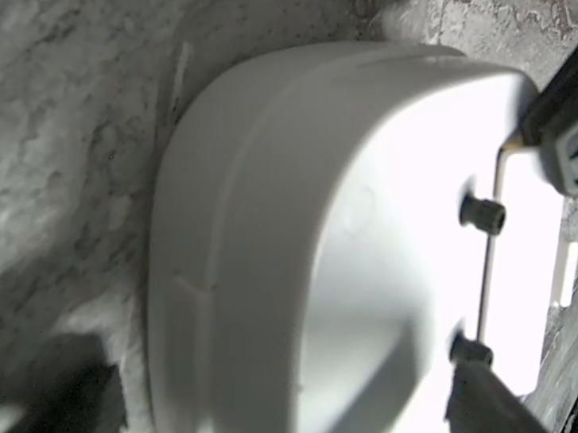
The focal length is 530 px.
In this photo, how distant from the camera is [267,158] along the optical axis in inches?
3.28

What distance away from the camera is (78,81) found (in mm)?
79

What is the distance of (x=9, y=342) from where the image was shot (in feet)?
0.285

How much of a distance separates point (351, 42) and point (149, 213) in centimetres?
6.0

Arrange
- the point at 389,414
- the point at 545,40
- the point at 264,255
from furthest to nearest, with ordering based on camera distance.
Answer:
1. the point at 545,40
2. the point at 389,414
3. the point at 264,255

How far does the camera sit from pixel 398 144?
8.7cm

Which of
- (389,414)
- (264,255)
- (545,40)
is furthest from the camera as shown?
(545,40)

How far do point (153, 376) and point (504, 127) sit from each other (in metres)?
0.085

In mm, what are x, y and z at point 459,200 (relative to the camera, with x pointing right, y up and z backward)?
(34, 4, -107)

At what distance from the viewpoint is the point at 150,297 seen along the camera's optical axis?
101mm

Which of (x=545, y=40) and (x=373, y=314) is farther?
(x=545, y=40)

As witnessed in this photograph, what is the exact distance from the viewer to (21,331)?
0.088 m

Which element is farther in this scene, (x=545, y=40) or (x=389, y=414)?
(x=545, y=40)

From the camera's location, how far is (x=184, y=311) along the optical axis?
0.092m

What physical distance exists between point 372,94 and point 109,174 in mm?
45

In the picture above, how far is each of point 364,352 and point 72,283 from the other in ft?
0.161

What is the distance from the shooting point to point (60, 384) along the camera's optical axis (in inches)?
3.78

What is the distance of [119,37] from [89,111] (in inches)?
0.47

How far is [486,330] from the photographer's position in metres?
0.127

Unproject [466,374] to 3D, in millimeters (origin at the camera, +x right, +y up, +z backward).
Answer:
(31, -24, -100)

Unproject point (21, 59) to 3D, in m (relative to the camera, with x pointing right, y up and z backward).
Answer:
(-0.038, 0.021, -0.073)

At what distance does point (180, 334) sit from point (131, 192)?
0.024 m
